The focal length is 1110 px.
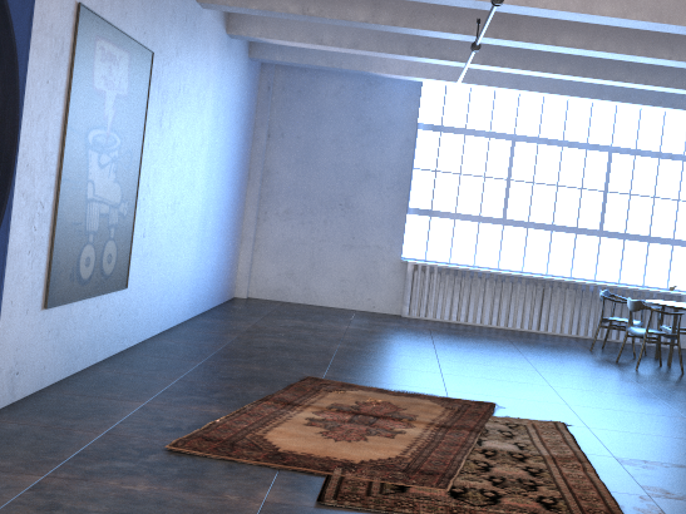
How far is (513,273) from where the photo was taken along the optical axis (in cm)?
1684

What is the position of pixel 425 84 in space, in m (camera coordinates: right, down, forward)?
(1.28, -2.68, 17.17)

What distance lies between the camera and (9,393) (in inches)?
288

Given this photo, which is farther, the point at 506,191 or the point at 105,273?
the point at 506,191

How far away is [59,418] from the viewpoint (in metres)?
7.07

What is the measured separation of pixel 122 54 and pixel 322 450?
388 centimetres

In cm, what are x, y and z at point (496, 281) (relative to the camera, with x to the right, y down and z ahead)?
(235, 38, 1694)

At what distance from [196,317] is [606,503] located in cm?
809

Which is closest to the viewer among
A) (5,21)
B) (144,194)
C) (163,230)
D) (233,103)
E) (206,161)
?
(5,21)

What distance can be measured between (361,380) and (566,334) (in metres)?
7.56

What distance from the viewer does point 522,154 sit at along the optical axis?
17.1 m

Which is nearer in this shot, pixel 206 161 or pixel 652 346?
pixel 206 161

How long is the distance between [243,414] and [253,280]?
9666mm

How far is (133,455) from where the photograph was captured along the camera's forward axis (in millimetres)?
6286

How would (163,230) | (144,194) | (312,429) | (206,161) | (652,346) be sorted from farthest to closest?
(652,346) → (206,161) → (163,230) → (144,194) → (312,429)

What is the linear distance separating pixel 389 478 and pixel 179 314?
22.5ft

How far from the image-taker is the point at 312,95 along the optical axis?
56.2ft

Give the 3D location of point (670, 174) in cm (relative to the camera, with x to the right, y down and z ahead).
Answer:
(510, -128, 1702)

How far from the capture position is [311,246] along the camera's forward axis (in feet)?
56.5

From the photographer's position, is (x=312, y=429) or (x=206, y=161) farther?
(x=206, y=161)

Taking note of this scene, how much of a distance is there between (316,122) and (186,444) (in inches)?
435

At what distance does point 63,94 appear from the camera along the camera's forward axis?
7648 mm

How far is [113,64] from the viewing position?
8.74 metres
